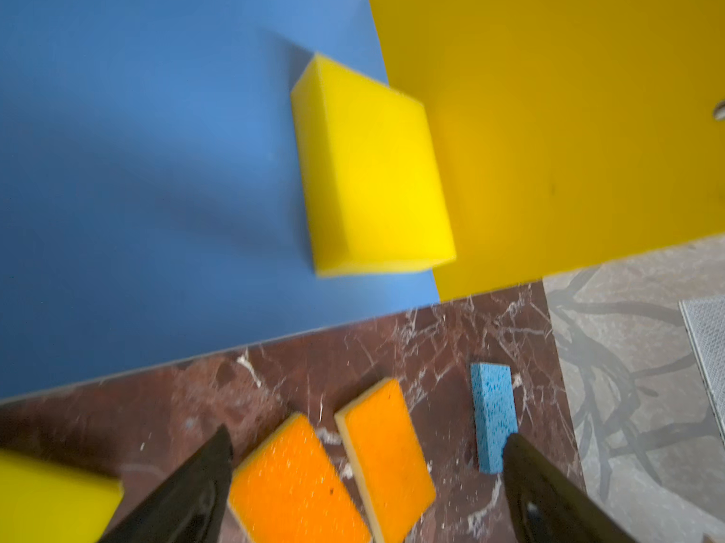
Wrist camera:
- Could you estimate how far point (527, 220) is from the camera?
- Approximately 0.148 metres
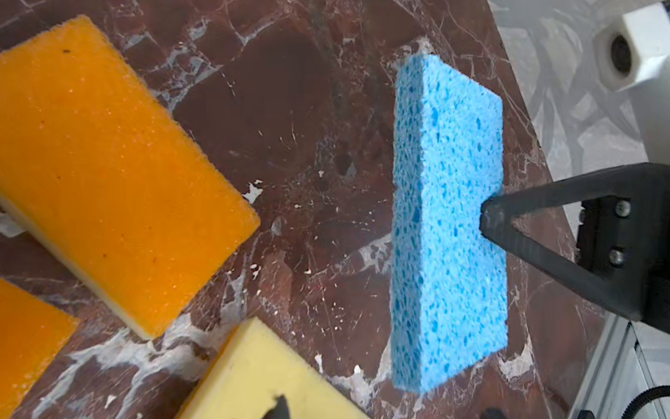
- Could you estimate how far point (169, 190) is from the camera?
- Approximately 0.199 metres
